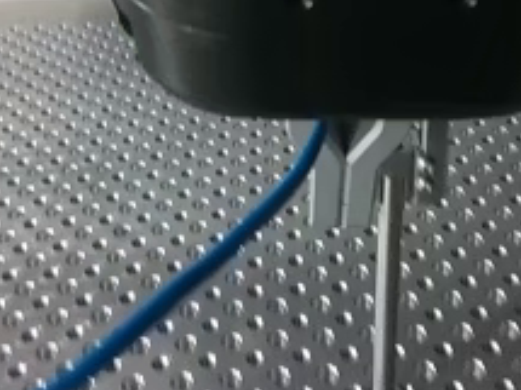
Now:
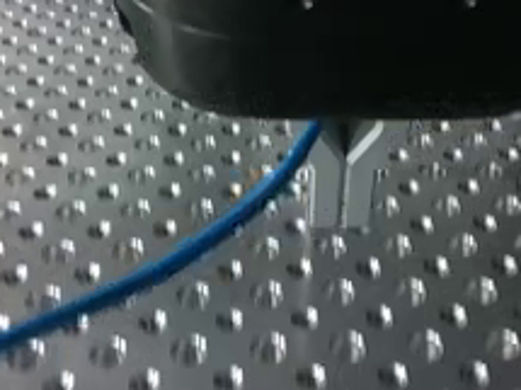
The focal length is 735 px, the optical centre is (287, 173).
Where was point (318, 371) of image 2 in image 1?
out of view
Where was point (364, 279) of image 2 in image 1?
out of view
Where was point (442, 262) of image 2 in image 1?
out of view
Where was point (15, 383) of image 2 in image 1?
out of view
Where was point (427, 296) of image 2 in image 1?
out of view
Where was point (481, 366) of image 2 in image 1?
out of view
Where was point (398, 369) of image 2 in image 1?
out of view
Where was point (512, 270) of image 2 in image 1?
out of view
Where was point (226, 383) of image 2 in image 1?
out of view
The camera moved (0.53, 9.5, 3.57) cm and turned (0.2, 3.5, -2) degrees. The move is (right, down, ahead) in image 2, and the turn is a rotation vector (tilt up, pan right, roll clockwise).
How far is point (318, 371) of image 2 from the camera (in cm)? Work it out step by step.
In image 1: out of view, so can't triangulate
Depth ≈ 18.1 cm
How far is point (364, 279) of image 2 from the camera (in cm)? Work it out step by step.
In image 1: out of view, so can't triangulate
Depth ≈ 20.9 cm
